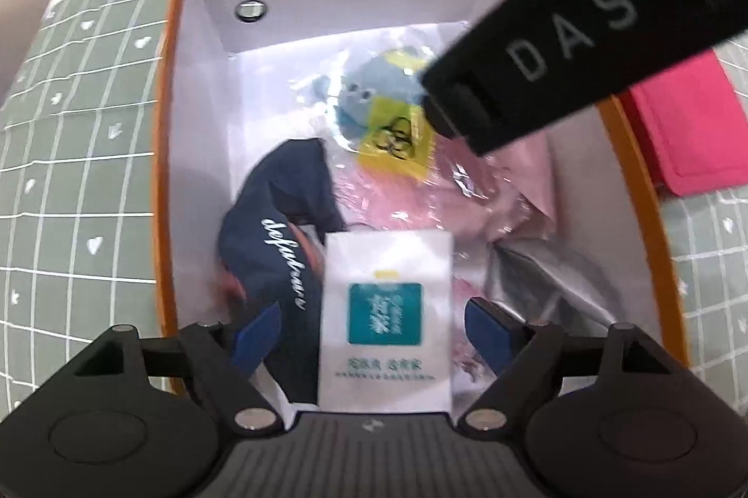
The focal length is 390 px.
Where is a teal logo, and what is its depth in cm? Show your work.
Pixel: (386, 312)
Opposite edges: (349, 314), (421, 314)
Size in pixels = 421 - 349 = 72 px
Actual size ≈ 3.7 cm
Depth = focal length · actual size / size in pixels = 390 · 3.7 / 72 = 20.0 cm
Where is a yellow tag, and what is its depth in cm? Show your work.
Pixel: (398, 141)
Opposite edges: (390, 171), (406, 102)
Size in pixels = √((406 - 390)² + (171 - 102)²) = 71 px
Actual size ≈ 4.6 cm
Depth = focal length · actual size / size in pixels = 390 · 4.6 / 71 = 25.3 cm
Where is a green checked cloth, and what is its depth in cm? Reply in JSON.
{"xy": [61, 263], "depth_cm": 24.0}
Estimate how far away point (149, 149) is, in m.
0.270
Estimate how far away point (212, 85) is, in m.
0.239
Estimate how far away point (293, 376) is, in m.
0.187
